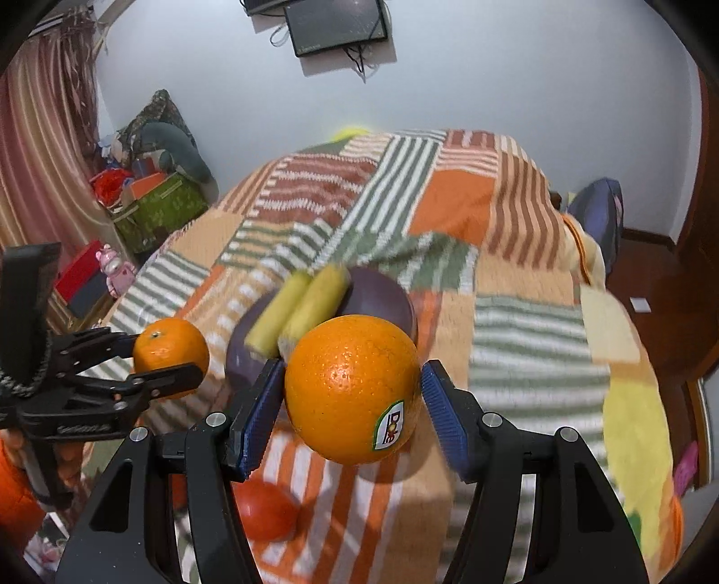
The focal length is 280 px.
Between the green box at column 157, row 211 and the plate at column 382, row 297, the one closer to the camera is the plate.
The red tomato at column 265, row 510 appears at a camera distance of 125 millimetres.
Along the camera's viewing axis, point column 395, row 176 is 452 millimetres out.
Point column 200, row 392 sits 241 millimetres from the camera.
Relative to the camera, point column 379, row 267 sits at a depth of 345 millimetres.
